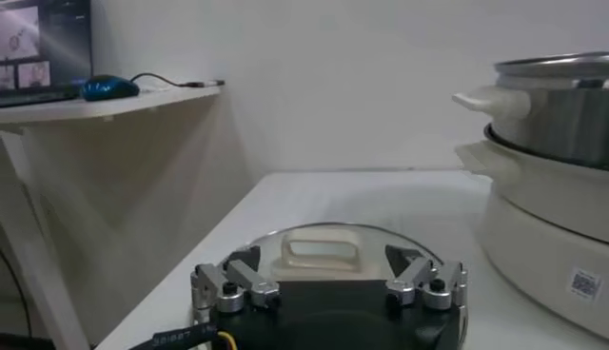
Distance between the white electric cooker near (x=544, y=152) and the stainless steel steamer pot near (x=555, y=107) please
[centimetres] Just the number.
3.7
